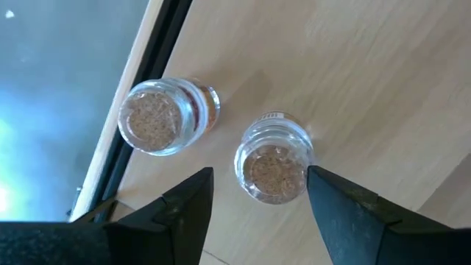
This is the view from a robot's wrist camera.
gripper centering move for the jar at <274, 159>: Right by 0.6 centimeters; up by 0.9 centimeters.
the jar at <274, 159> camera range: 10.5 centimeters.
